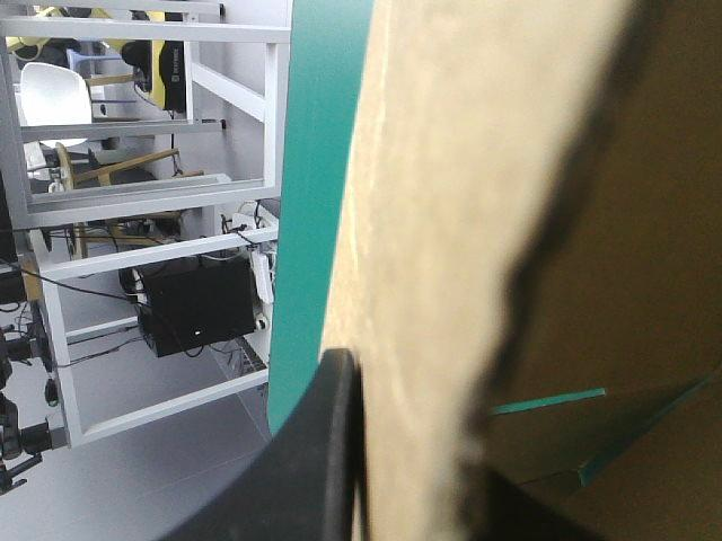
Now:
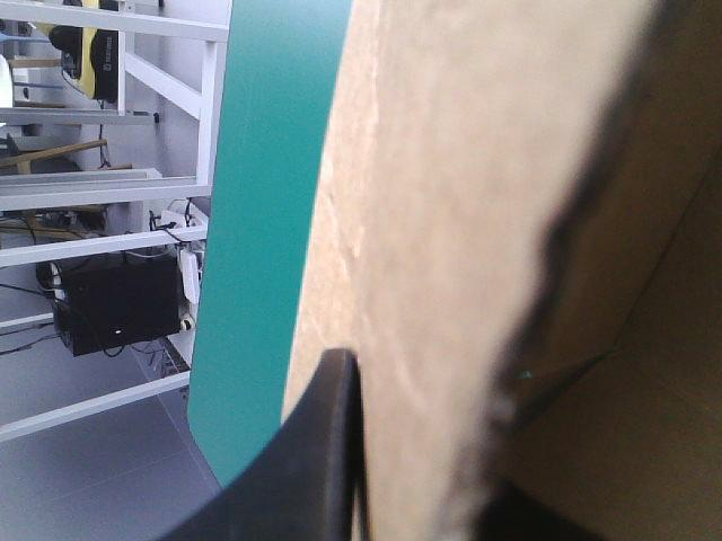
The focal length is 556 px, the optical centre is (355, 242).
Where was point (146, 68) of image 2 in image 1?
[211, 76]
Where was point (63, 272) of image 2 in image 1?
[145, 277]
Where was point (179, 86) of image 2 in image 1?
[244, 91]
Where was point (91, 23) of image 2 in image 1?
[158, 35]
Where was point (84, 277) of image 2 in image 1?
[163, 281]
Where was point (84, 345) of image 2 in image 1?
[166, 346]
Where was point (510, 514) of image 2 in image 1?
on the gripper
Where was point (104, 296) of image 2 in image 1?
[183, 299]
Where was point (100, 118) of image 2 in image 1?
[172, 128]
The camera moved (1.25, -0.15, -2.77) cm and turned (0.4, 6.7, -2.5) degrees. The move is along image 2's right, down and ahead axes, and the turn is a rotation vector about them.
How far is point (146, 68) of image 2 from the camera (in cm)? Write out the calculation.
Match in image 1: (211, 76)
Lens distortion: small
Corrected for the turn = (211, 76) rotated by (-0.4, -6.7, 2.5) degrees = (147, 66)
Disparity in y = 66 - 68 = -2 px, too small to triangulate
Depth by eye ~ 275.9 cm
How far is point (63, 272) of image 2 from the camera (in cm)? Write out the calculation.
Match in image 1: (145, 277)
Lens distortion: small
Corrected for the turn = (145, 277) rotated by (-0.4, -6.7, 2.5) degrees = (65, 272)
Disparity in x = 65 - 63 = 2 px, too small to triangulate
Depth by eye ~ 214.4 cm
